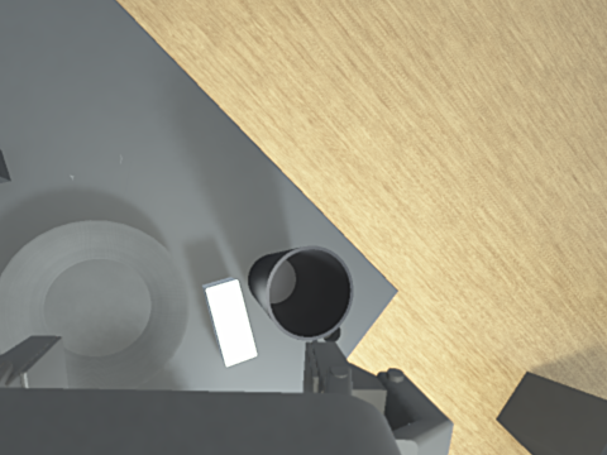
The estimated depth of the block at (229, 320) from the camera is 40 centimeters.
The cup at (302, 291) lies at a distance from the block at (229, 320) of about 9 centimeters.
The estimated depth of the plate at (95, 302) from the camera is 38 centimeters.
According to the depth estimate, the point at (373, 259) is 142 centimeters from the camera.
